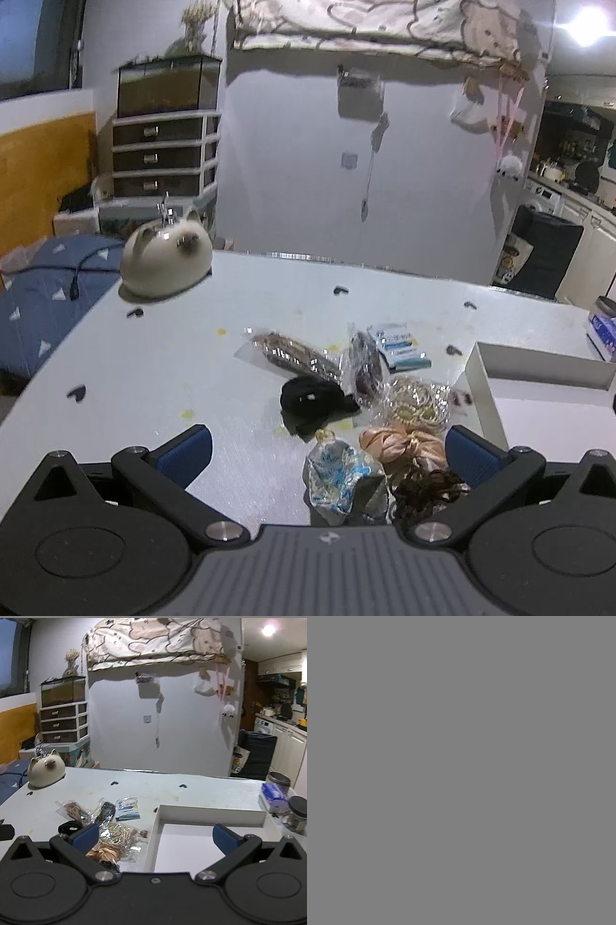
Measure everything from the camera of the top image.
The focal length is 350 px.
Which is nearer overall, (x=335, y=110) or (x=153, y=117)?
(x=153, y=117)

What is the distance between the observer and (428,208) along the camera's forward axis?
1254 mm

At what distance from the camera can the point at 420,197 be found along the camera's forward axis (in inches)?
48.75

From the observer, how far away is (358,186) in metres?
1.25

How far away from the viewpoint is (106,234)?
1.05 metres

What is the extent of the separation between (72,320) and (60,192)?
68.5cm

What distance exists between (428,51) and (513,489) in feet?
4.24

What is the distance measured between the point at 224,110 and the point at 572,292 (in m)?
2.50

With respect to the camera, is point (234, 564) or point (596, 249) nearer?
point (234, 564)

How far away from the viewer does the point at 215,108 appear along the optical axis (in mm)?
1100

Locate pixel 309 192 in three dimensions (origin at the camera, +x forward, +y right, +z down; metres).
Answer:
(1.281, 0.001, -0.432)

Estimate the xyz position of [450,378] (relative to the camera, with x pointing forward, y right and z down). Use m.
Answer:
(0.468, 0.203, 0.098)

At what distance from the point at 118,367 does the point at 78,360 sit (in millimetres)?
74

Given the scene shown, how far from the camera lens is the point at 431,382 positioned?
0.46m

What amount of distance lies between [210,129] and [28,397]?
1.00 meters

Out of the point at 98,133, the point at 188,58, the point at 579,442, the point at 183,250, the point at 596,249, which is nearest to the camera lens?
the point at 579,442

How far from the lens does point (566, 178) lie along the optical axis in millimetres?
2331

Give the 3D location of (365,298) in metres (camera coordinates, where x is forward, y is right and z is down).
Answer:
(0.630, 0.103, -0.016)

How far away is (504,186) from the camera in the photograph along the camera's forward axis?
45.53 inches

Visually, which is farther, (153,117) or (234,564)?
(153,117)

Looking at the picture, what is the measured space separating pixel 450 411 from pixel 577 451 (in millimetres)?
210

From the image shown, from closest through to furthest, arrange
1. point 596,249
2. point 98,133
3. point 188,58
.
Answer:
point 188,58 < point 98,133 < point 596,249

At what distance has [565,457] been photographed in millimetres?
343
